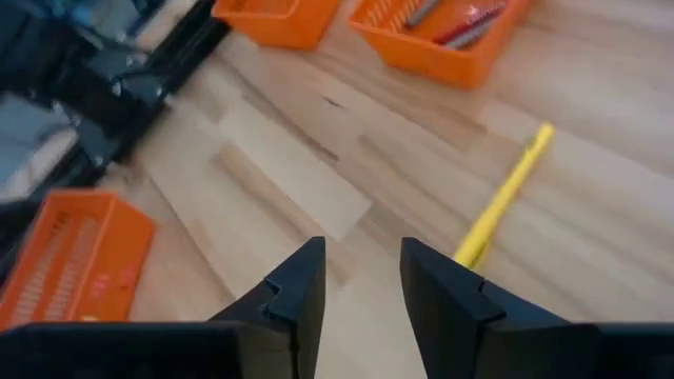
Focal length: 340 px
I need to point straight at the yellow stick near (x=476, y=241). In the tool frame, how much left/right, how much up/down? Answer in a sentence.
It's 8.0 centimeters right and 5.0 centimeters down.
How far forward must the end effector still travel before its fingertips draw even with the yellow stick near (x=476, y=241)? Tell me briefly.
Looks like 9.7 centimeters.
